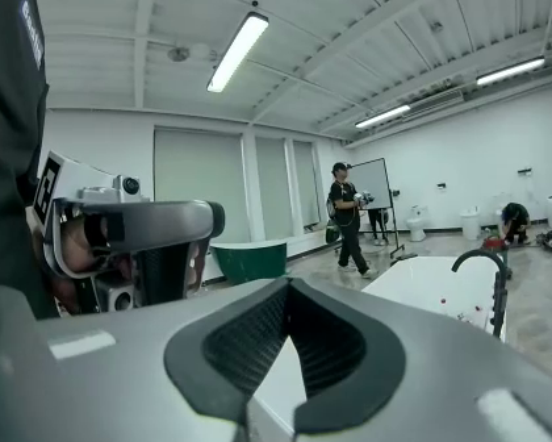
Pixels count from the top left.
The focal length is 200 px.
How far off is pixel (358,187) from whoever took this picture in metres? Answer in JSON. Answer: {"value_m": 3.71}
Tell me which of pixel (238,195) and pixel (154,63) sits nearer to the lens. Answer in JSON. Answer: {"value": "pixel (154,63)"}
camera distance: pixel (326,137) less than pixel (207,196)? Answer in JSON. Answer: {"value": false}
Estimate depth: pixel (444,101). I need it in metres. Answer in JSON. Answer: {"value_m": 2.54}
